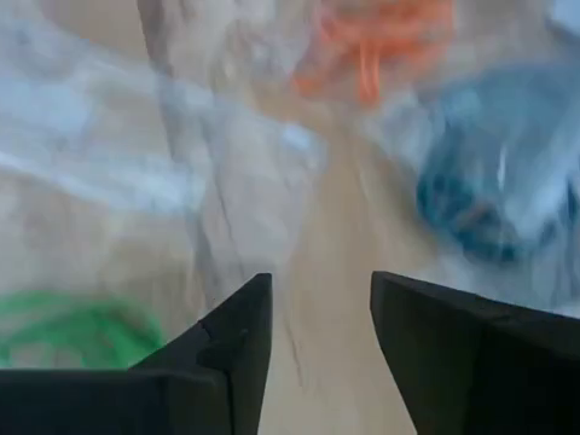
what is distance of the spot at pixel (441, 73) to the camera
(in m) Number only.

0.218

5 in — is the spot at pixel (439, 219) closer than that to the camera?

No

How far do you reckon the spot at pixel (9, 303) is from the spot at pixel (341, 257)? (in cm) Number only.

14.7

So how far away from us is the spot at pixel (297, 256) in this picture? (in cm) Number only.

19.0

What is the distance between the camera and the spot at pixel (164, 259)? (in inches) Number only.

6.9

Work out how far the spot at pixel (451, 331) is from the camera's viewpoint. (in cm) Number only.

7.0

